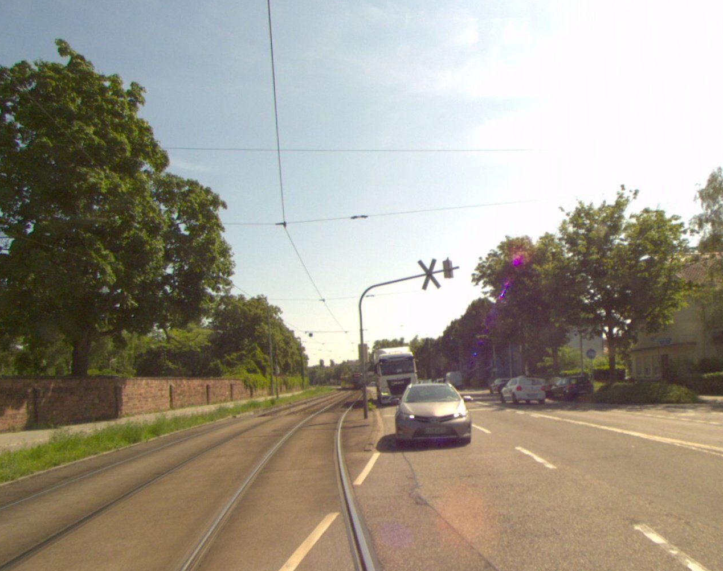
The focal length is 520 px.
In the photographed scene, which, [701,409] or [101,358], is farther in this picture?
[101,358]

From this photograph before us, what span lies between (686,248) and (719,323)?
4.70m

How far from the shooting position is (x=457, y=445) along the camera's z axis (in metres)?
12.3

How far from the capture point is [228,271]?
102 ft

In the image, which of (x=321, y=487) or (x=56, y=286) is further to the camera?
(x=56, y=286)

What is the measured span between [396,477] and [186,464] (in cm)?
540

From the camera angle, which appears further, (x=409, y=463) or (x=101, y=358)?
(x=101, y=358)

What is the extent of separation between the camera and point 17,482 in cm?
1009

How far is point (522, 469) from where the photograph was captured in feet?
27.9

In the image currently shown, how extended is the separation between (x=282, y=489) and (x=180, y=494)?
156 cm

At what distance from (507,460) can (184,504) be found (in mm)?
5718

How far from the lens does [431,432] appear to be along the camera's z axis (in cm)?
1075

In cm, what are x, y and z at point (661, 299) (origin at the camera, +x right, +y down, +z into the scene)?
(1617, 53, 2570)

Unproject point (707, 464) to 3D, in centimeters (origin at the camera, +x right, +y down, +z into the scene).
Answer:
(592, 298, 757)

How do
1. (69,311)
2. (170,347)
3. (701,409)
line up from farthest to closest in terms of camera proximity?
(170,347) > (69,311) > (701,409)

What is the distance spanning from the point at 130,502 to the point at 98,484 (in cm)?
224

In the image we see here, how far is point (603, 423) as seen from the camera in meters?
14.8

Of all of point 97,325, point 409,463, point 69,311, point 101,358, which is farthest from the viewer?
point 101,358

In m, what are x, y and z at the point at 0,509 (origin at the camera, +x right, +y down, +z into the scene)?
(-5.17, 3.35, 8.34)

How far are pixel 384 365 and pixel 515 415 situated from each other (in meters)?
14.4

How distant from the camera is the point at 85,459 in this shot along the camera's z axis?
12748 mm

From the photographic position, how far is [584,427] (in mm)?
14215

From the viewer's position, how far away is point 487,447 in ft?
38.0
